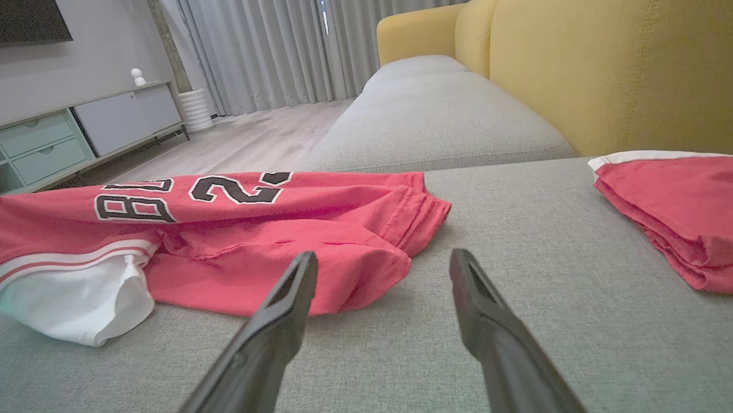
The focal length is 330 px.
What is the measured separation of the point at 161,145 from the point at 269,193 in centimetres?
323.7

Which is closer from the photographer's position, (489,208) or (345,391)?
(345,391)

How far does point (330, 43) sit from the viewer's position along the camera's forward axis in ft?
11.540

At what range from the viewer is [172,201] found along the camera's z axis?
0.288m

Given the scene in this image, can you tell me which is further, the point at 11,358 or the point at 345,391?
the point at 11,358

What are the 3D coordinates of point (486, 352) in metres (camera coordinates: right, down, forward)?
(0.028, 0.035, 0.075)

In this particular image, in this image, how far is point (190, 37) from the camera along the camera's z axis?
12.014ft

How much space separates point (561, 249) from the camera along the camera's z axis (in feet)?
0.822

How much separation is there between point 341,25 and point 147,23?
5.781 feet

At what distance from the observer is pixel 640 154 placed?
0.302 m

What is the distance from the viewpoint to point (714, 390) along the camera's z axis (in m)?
0.144

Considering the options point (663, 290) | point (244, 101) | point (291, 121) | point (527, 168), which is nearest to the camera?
point (663, 290)

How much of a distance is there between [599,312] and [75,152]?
2.628 metres

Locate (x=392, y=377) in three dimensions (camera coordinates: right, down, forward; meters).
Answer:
(0.015, 0.097, 0.181)

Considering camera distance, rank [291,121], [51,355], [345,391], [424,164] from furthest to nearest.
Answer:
[291,121]
[424,164]
[51,355]
[345,391]

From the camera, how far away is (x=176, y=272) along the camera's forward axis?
0.922ft

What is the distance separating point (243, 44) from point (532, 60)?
349.4 cm

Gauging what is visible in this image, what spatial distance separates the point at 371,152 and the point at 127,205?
444 millimetres

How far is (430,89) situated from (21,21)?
253.0 centimetres

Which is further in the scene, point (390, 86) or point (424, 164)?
point (390, 86)

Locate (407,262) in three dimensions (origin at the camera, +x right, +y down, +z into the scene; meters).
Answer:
(0.028, 0.038, 0.219)

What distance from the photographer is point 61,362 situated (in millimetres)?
233

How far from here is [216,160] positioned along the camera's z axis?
7.299ft
